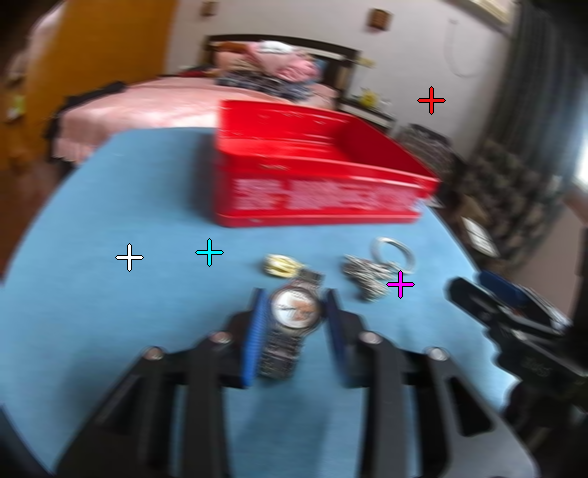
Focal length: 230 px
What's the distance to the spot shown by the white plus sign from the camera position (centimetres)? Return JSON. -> {"answer_cm": 14.2}
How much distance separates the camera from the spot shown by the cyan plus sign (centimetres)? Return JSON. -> {"answer_cm": 16.7}
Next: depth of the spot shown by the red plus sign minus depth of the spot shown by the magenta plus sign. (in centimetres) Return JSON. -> {"answer_cm": 146.6}
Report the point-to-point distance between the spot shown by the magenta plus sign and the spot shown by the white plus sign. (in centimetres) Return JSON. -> {"answer_cm": 22.9}
